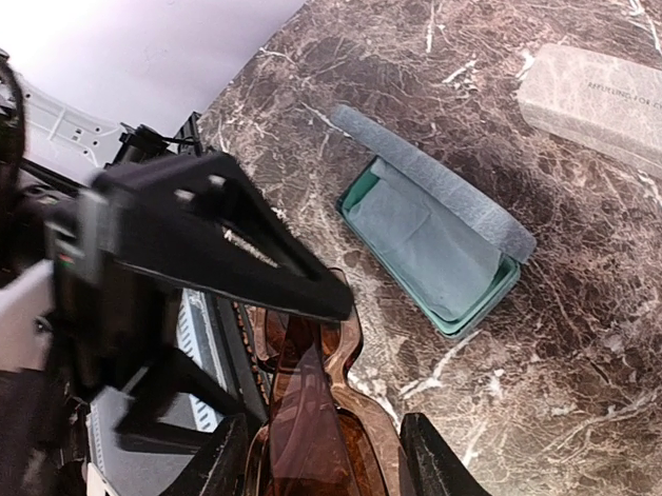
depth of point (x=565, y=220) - 20.5 cm
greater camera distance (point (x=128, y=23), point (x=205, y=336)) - point (x=128, y=23)
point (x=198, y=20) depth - 53.9 cm
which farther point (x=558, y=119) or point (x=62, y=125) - point (x=62, y=125)
